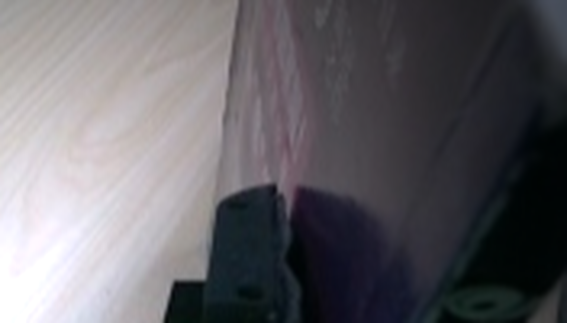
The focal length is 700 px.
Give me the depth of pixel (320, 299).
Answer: 7.6cm
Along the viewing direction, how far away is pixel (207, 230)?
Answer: 35.1cm
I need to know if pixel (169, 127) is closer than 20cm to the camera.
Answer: no
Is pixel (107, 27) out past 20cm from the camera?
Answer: yes
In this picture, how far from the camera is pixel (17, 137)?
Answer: 37.9cm
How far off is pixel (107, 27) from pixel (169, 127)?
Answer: 9.9cm
